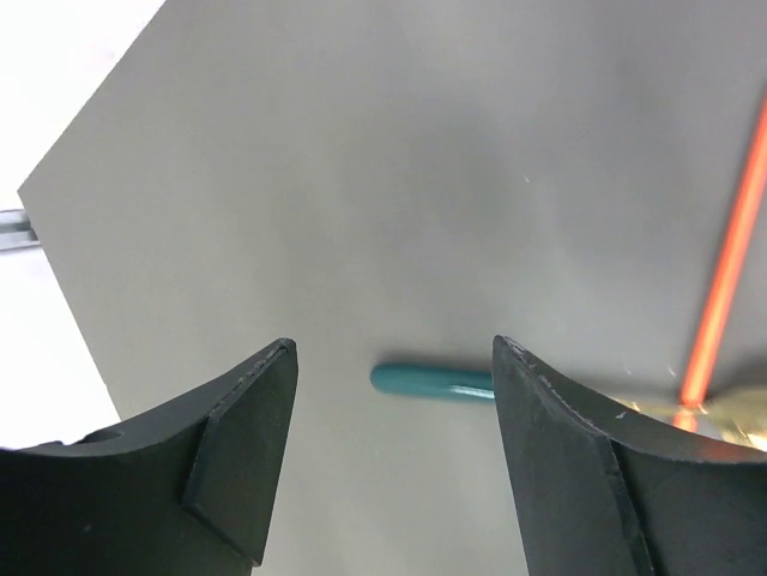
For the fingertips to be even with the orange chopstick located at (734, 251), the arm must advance 0.026 metres.
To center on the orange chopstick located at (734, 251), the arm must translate right.
